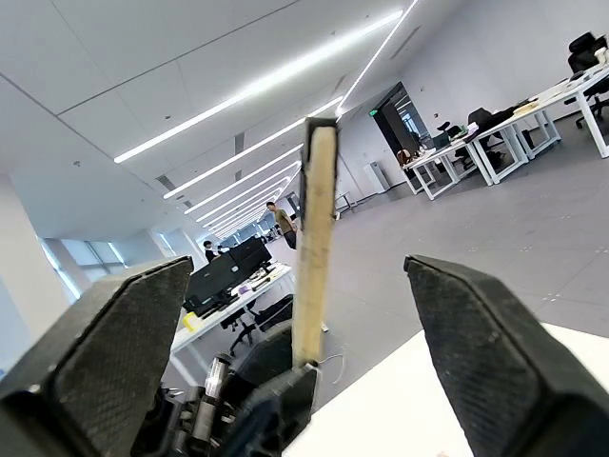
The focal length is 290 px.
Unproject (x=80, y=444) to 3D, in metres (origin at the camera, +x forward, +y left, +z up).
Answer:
(0.053, 0.041, -0.037)

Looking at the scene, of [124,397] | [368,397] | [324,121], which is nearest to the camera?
[124,397]

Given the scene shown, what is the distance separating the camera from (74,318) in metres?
0.06

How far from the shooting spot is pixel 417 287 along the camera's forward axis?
0.303 feet

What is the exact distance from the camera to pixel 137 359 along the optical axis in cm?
7.1

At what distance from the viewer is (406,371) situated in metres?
0.63

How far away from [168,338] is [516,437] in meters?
0.09

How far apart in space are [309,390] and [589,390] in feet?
0.31

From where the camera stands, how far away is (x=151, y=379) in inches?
3.01

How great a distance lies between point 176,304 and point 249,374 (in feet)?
0.36

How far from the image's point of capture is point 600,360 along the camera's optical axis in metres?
0.41

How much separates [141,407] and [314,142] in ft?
0.30

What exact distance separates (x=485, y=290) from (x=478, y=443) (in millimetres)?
33

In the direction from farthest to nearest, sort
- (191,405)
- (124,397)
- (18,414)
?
(191,405) > (124,397) > (18,414)

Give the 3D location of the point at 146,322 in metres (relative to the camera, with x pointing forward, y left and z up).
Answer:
(0.075, 0.040, -0.019)

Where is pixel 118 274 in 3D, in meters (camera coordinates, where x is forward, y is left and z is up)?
(0.074, 0.046, -0.007)

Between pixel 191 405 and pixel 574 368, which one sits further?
pixel 191 405

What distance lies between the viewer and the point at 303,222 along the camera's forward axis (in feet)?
0.34

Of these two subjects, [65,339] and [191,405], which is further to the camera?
[191,405]

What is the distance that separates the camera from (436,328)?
0.266 ft

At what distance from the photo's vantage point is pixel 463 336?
68mm
